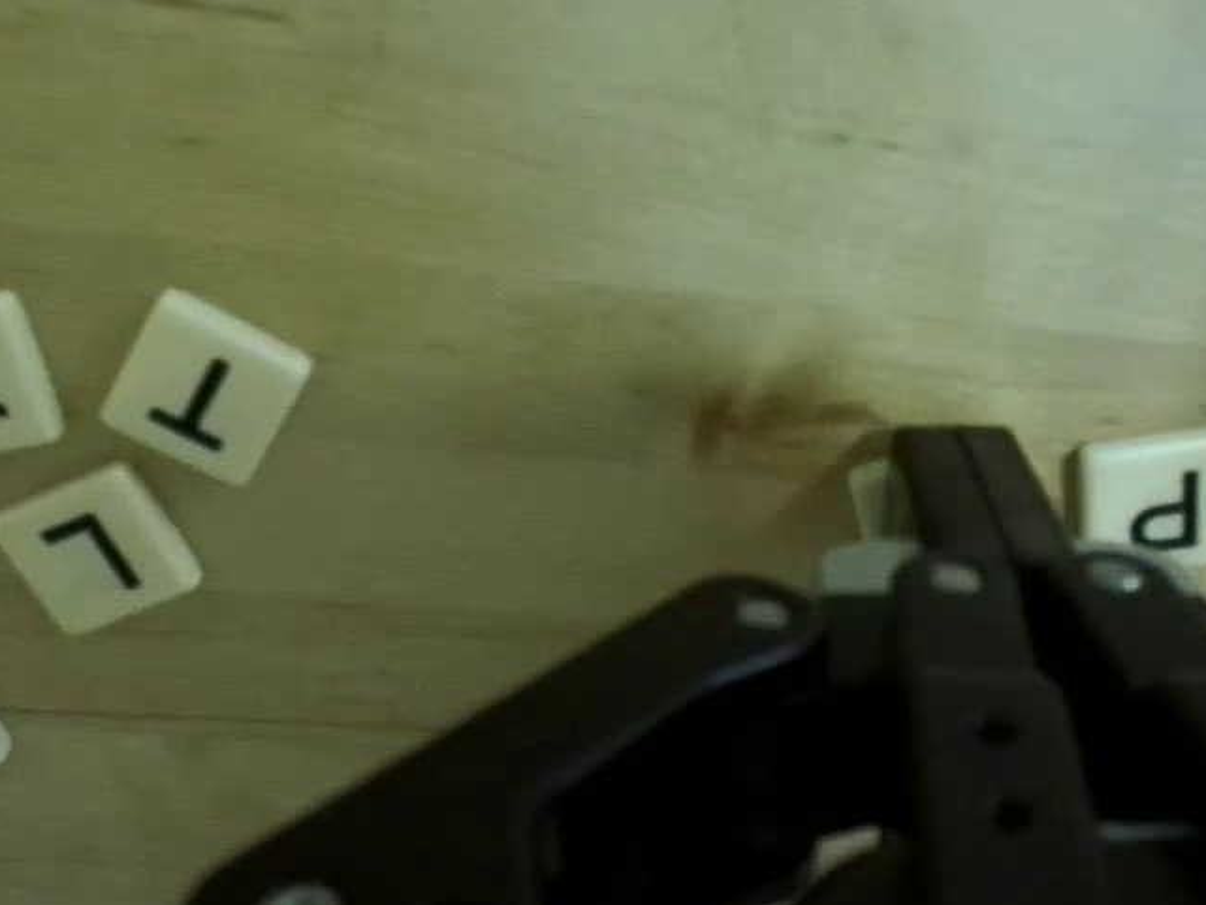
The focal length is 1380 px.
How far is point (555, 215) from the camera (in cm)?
15.8
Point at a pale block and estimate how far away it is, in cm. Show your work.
Pixel: (96, 550)
Edge pixels: (27, 581), (169, 519)
Apparent span = sqrt((169 - 27)^2 + (581 - 519)^2) = 155 px
Real span ≈ 1.9 cm
Distance from the camera = focal length * real span / apparent span = 1380 * 1.9 / 155 = 16.9 cm
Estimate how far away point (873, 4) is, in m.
0.151
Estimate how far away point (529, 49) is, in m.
0.151
